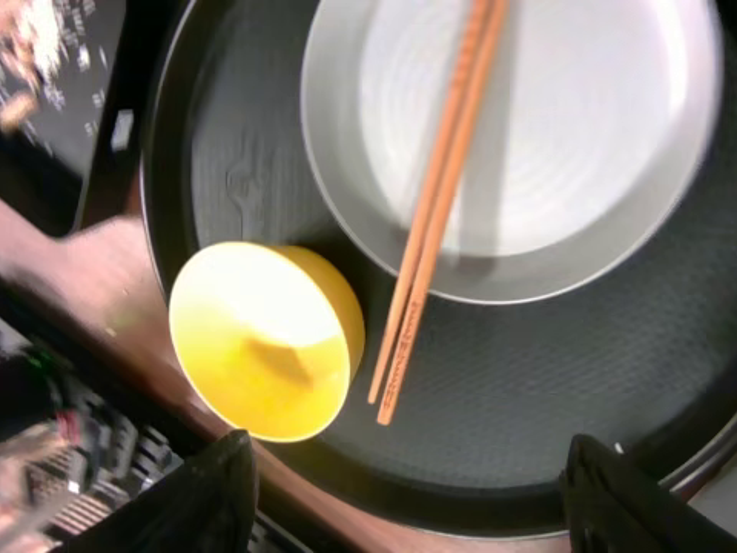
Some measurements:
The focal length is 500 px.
Who is nearer to the camera, the spot at pixel (x=419, y=464) or the spot at pixel (x=591, y=453)? Reply in plain English.
The spot at pixel (x=591, y=453) is closer to the camera.
Ranking the spot at pixel (x=246, y=272) and the spot at pixel (x=449, y=119) by distance from the camera, which comes out farther? Reply in plain English.
I think the spot at pixel (x=246, y=272).
I'd like to know the distance between the spot at pixel (x=449, y=119) and the spot at pixel (x=419, y=464). Reply in plain English.
The distance is about 0.214 m.
Depth estimate for the spot at pixel (x=579, y=251), please. Reply in plain English.
About 0.233 m.
